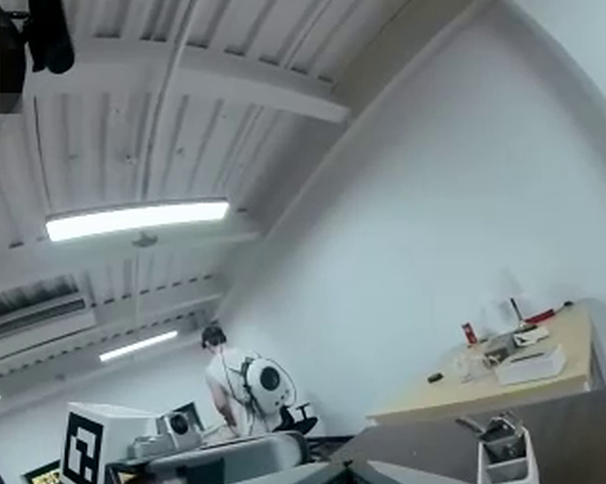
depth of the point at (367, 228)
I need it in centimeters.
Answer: ~237.6 cm
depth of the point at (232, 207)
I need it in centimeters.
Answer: ~337.5 cm
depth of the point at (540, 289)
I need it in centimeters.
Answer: ~134.4 cm
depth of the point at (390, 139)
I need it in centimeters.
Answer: ~212.8 cm
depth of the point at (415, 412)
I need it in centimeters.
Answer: ~96.9 cm
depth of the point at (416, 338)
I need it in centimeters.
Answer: ~205.3 cm
